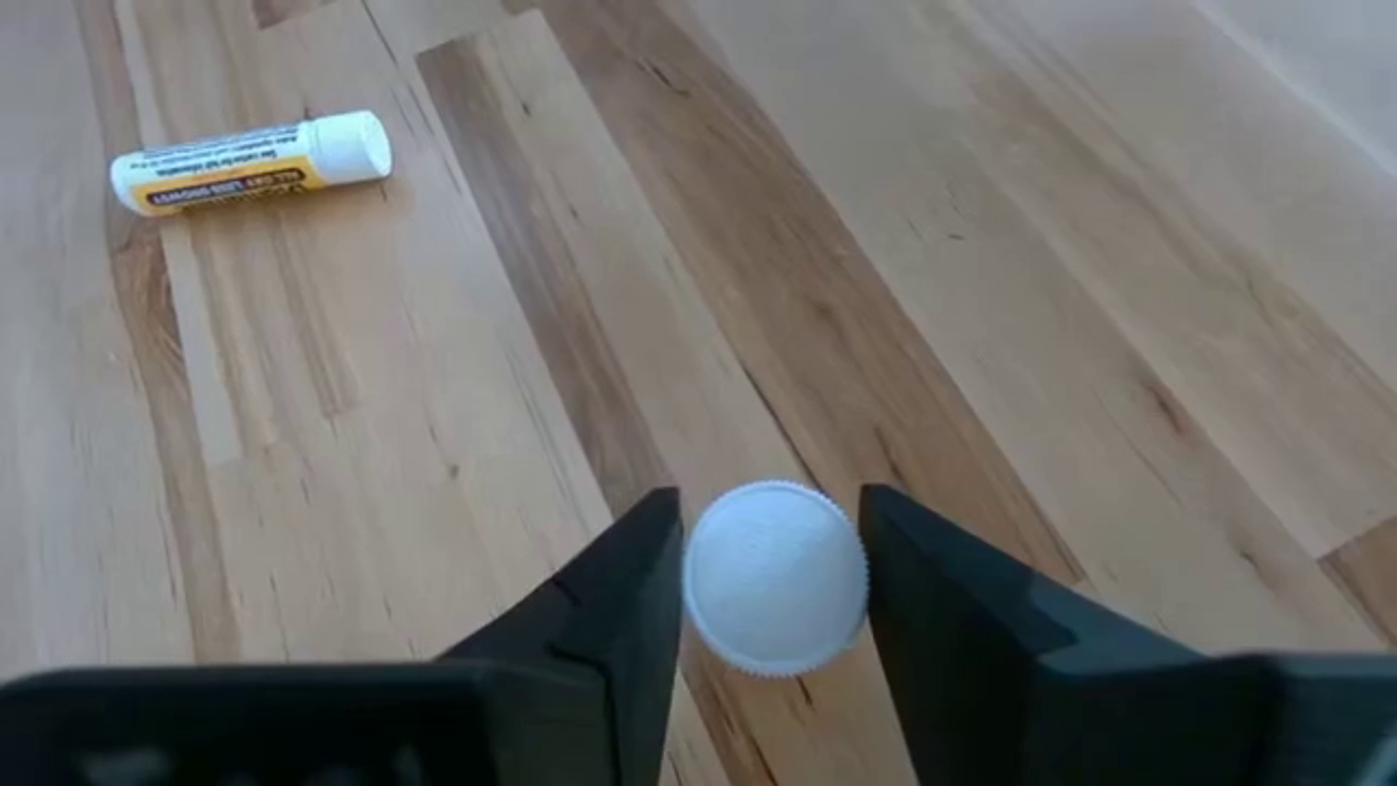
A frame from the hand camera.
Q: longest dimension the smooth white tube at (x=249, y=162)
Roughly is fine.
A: About 8 cm
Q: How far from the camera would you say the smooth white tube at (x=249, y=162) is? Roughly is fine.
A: About 20 cm
